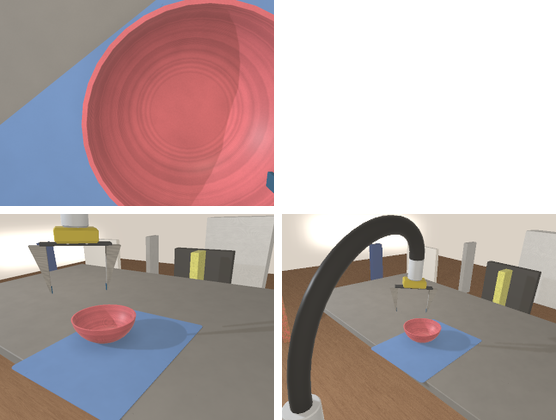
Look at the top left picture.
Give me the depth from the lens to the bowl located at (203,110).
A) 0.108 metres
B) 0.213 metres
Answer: B
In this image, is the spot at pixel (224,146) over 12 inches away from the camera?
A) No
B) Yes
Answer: A
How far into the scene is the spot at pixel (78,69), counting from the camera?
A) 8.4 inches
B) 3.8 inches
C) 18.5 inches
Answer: A
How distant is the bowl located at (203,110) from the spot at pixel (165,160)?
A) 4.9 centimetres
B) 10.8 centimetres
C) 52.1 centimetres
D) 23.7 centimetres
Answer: A
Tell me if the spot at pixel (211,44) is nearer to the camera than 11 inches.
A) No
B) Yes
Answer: B
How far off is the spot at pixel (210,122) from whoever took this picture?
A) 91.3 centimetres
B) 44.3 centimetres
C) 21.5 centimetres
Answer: C
